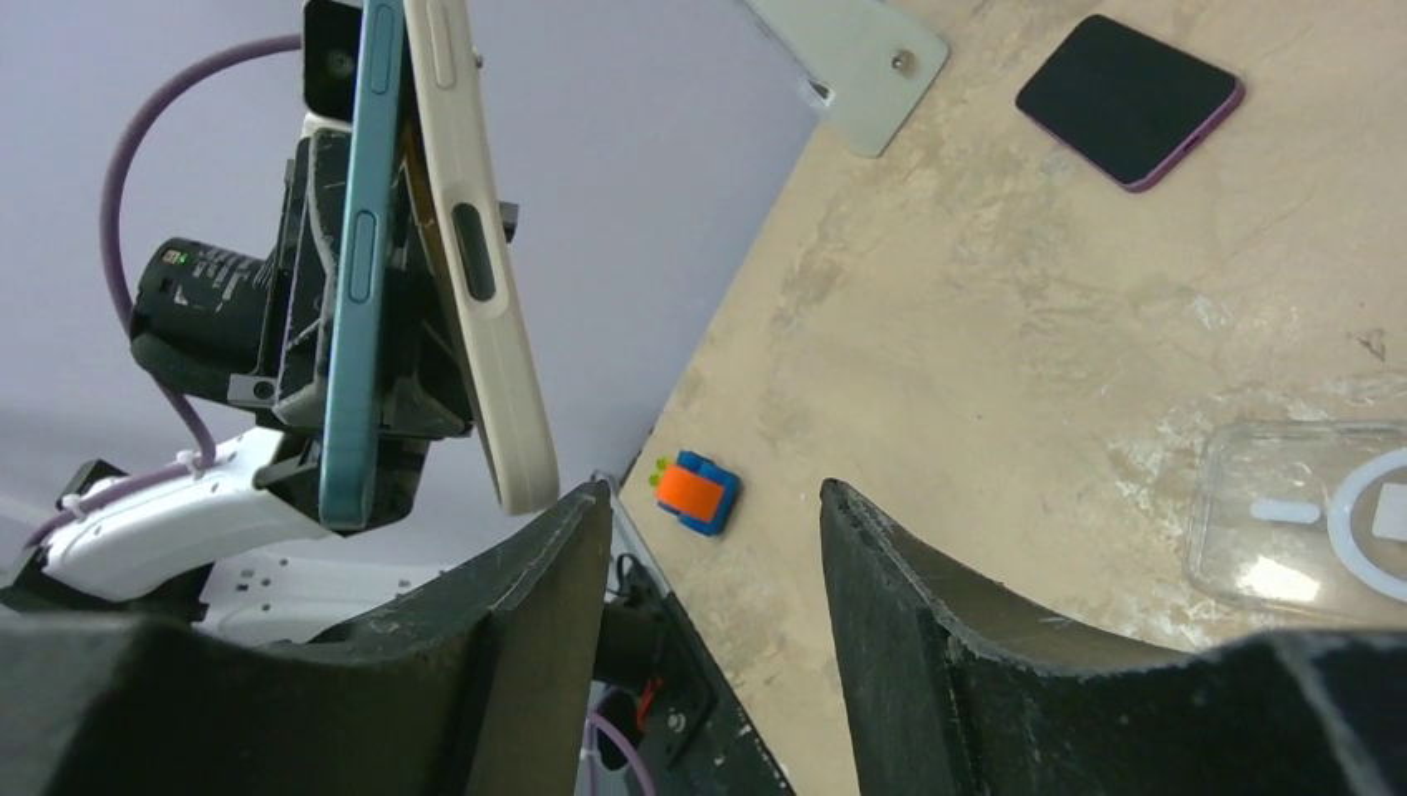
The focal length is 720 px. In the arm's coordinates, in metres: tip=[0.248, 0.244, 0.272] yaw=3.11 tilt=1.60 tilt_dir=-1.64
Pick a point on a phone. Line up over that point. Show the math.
Phone: at (357, 249)
Going straight down, the gripper lands at: (1266, 790)
Gap right in the image ~ -0.001 m
Gap up in the image ~ 0.028 m
Image right, in the arm's axes = (cos(yaw), sin(yaw)) = (cos(3.11), sin(3.11)) = (-1.000, 0.032)
Image up, in the arm's axes = (-sin(yaw), cos(yaw)) = (-0.032, -1.000)
Move = gap right * image right + gap up * image up = -0.001 * (-1.000, 0.032) + 0.028 * (-0.032, -1.000) = (0.000, -0.028) m
Goal = tip + move = (0.248, 0.244) + (0.000, -0.028) = (0.248, 0.216) m
Length of the move = sqrt(0.000**2 + (-0.028)**2) = 0.028 m
Lined up before moving (within 0.02 m)? 0.028 >= 0.02, so no
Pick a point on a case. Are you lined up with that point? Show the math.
Case: at (481, 249)
Going straight down, the gripper lands at: (1266, 790)
Gap right in the image ~ 0.010 m (measured parallel to the ground, though from here the point appears left of the landing spot)
Gap up in the image ~ 0.033 m
Image right, in the arm's axes = (cos(yaw), sin(yaw)) = (cos(3.11), sin(3.11)) = (-1.000, 0.032)
Image up, in the arm's axes = (-sin(yaw), cos(yaw)) = (-0.032, -1.000)
Move = gap right * image right + gap up * image up = 0.010 * (-1.000, 0.032) + 0.033 * (-0.032, -1.000) = (-0.011, -0.033) m
Goal = tip + move = (0.248, 0.244) + (-0.011, -0.033) = (0.237, 0.211) m
Length of the move = sqrt((-0.011)**2 + (-0.033)**2) = 0.035 m
Lined up (within 0.02 m)? 0.035 >= 0.02, so no
